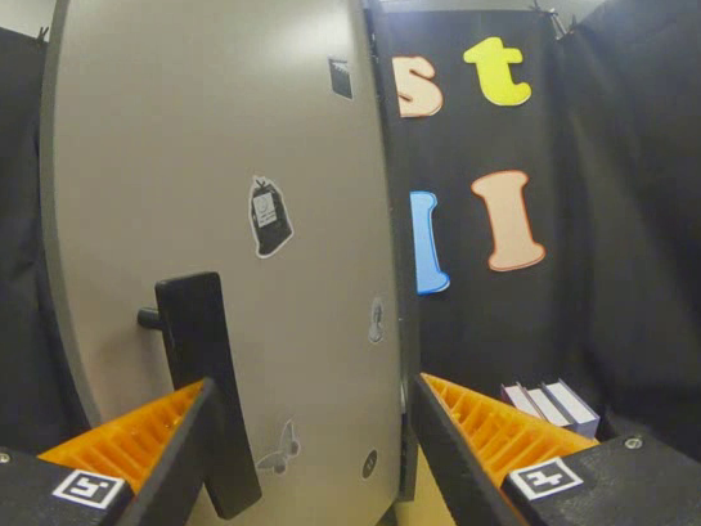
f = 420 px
Which of the two, pixel 553,23 or pixel 630,250, is further from the camera?

pixel 553,23

Which of the two, pixel 430,28 or pixel 63,386, is further from the camera?

pixel 430,28

What's the straight distance from pixel 34,108 over to pixel 430,28?

142 centimeters

Give me the range from the camera to pixel 34,108.

103 centimeters

Determine the distance from pixel 553,23 to pixel 630,250.

97 centimeters

Need depth of pixel 621,66 from the camera.

90 centimeters

the depth at pixel 449,358?

122 centimeters

